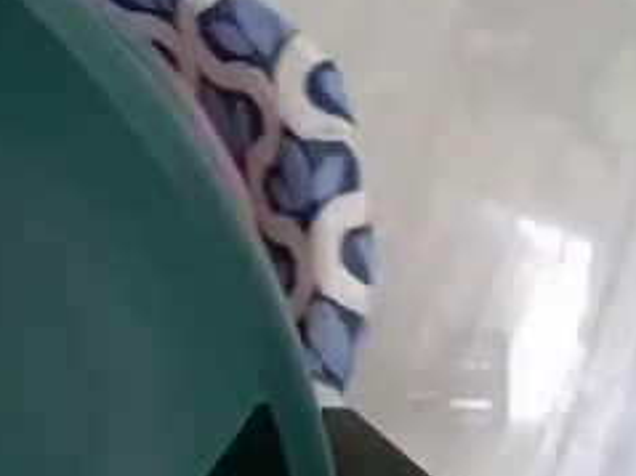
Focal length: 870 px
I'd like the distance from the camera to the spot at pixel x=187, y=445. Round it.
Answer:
Approx. 12 centimetres.
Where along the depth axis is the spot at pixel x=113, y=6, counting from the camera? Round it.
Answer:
Approx. 20 centimetres.
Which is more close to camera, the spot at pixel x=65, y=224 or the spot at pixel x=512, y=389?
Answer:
The spot at pixel x=65, y=224.
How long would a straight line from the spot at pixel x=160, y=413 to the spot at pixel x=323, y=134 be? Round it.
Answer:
Approx. 9 centimetres.
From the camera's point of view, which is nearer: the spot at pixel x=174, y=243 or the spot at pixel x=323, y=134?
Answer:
The spot at pixel x=174, y=243.
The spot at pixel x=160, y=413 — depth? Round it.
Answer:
Approx. 12 centimetres.
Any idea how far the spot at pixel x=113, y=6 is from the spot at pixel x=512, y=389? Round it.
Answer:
Approx. 15 centimetres.
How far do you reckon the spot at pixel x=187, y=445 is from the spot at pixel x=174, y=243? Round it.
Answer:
Approx. 3 centimetres.
